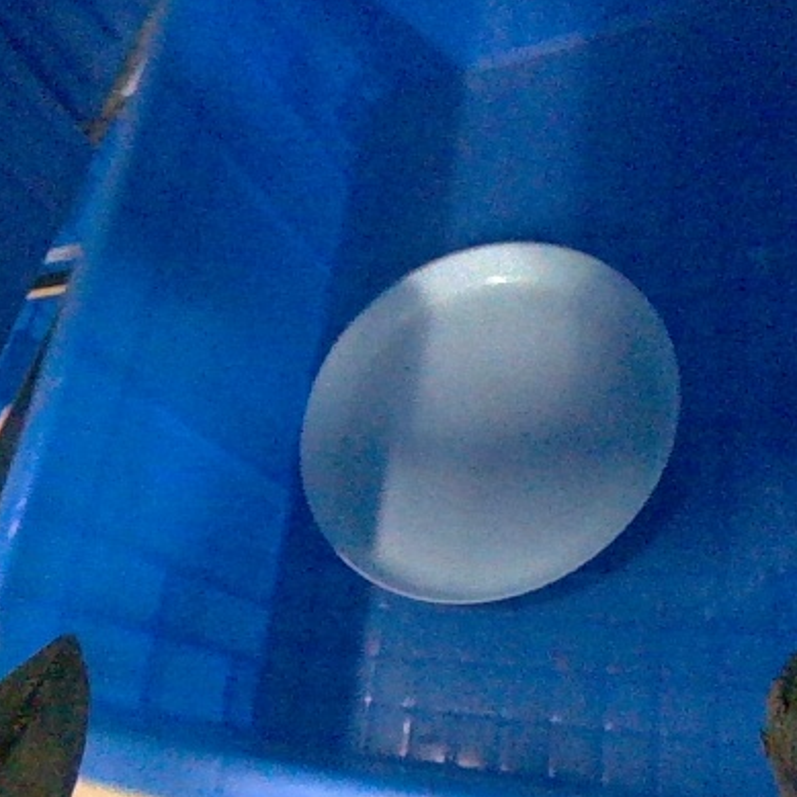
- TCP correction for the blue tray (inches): 3.3 right, 6.6 down
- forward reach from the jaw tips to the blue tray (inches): 6.9
